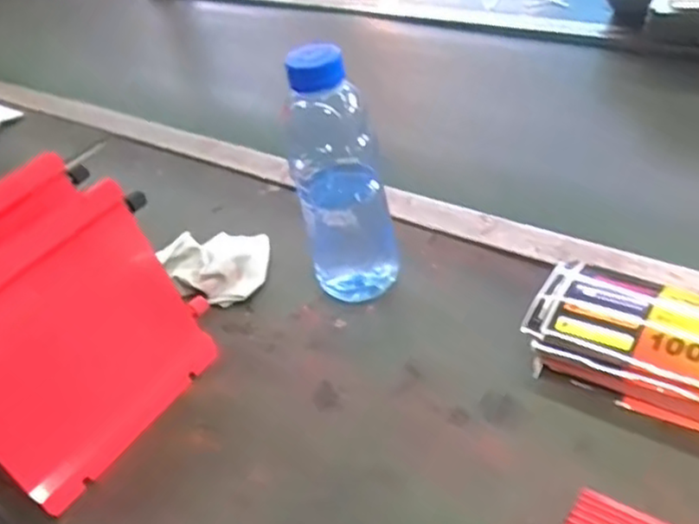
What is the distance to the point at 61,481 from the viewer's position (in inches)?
18.77

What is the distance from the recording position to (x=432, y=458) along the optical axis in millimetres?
454

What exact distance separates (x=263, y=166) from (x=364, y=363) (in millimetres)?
331

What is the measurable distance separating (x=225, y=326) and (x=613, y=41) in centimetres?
66.7

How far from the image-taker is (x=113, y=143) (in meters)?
0.83

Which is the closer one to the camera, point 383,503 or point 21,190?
point 383,503

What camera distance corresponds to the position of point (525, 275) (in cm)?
57.9

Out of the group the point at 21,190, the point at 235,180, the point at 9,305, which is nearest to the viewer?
the point at 9,305

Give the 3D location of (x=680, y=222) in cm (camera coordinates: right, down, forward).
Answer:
(49.1, -5.8, 101.1)

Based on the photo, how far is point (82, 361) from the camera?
18.85 inches

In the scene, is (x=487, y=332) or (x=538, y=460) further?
(x=487, y=332)

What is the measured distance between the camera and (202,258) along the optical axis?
2.076ft

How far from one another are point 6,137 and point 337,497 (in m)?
0.69

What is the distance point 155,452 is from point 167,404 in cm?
4.1

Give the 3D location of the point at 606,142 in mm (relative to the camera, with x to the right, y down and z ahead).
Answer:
(367, -171, 976)

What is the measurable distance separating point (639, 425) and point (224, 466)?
284 millimetres

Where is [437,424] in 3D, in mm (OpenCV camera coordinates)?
(60, 112, 475)

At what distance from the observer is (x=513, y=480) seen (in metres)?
0.44

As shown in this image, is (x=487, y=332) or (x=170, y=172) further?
(x=170, y=172)

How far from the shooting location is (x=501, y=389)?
49.4cm

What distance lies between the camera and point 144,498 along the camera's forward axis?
1.576 feet

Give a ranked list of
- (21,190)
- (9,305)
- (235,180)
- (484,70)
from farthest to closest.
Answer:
(484,70)
(235,180)
(21,190)
(9,305)

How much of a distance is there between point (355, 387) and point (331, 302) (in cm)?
9.5
